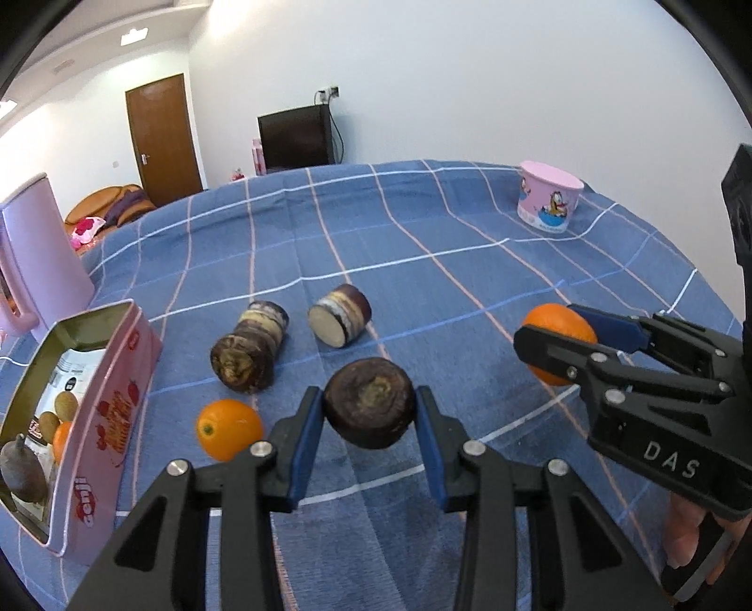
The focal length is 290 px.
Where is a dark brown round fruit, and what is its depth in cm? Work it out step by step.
Pixel: (369, 397)
Opposite edges: (332, 376), (407, 427)
Size in the image = sqrt((407 - 332)^2 + (427 - 376)^2) = 91 px
True size ≈ 3.6 cm
Distance = focal length * true size / size in the image = 290 * 3.6 / 91 = 11.5 cm
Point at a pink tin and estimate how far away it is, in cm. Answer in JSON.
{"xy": [549, 191], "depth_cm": 30.4}
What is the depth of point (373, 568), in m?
0.091
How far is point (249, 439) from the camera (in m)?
0.120
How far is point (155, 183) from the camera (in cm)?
281.2
